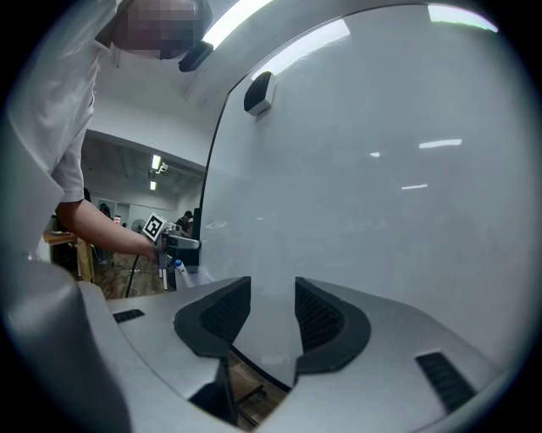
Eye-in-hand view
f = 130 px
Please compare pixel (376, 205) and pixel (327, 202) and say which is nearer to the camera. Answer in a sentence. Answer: It looks like pixel (376, 205) is nearer.
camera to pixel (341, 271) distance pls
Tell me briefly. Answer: 0.145m or so.
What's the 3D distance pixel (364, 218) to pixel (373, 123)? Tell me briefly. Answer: Roughly 0.136m in a straight line.
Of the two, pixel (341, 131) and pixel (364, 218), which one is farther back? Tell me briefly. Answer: Farther: pixel (341, 131)
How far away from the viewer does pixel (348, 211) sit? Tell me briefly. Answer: Approximately 0.148m.
